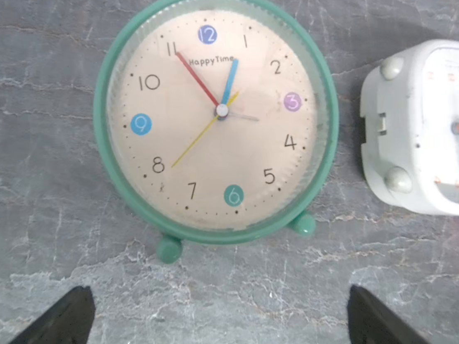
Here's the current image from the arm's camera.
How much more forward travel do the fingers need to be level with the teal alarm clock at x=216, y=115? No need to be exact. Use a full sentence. In the gripper's forward direction, the gap from the tips to the teal alarm clock at x=216, y=115 measures 7 centimetres.
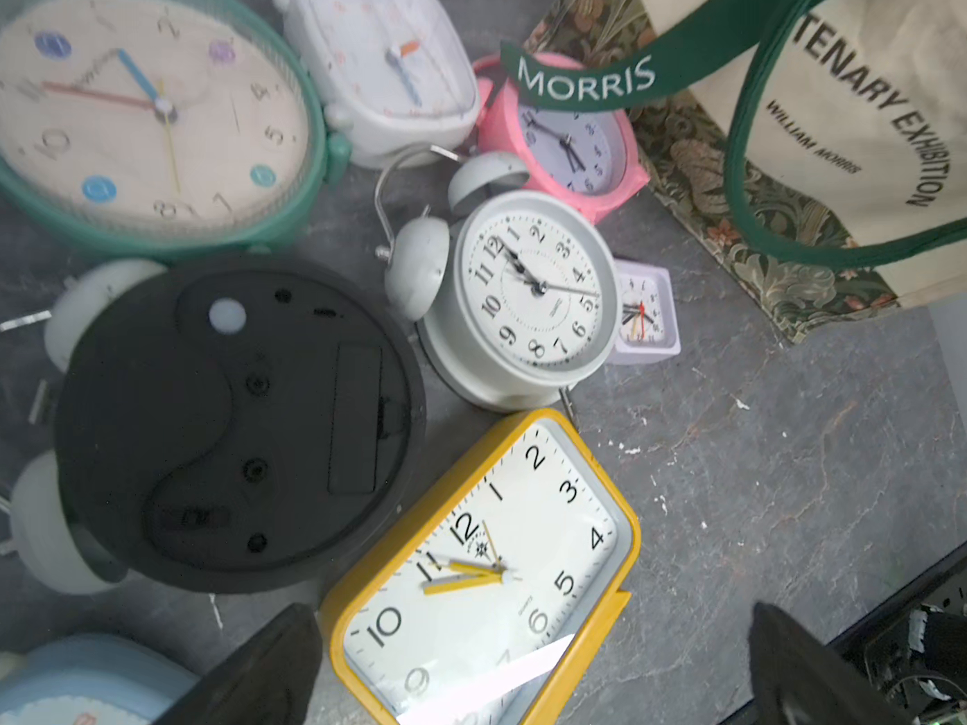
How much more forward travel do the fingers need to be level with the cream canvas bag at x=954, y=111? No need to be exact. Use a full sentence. In the gripper's forward direction, the gap from the tips to the cream canvas bag at x=954, y=111 measures 20 centimetres.
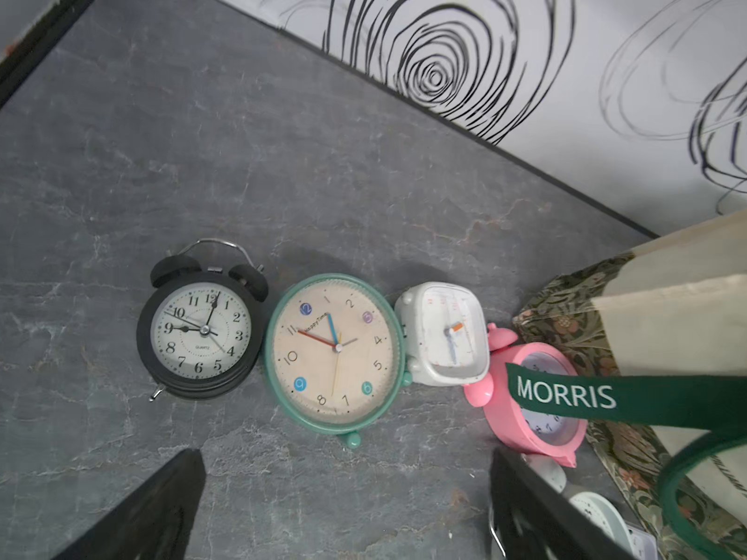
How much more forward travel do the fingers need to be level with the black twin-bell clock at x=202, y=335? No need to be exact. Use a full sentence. In the gripper's forward direction, the gap from the tips to the black twin-bell clock at x=202, y=335 measures 13 centimetres.
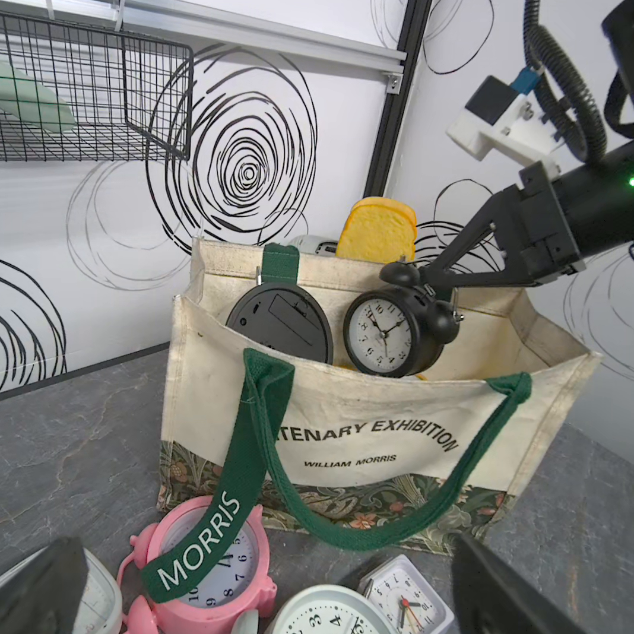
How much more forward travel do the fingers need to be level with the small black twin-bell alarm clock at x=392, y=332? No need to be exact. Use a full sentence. In the gripper's forward direction, the gap from the tips to the small black twin-bell alarm clock at x=392, y=332 measures 25 centimetres.
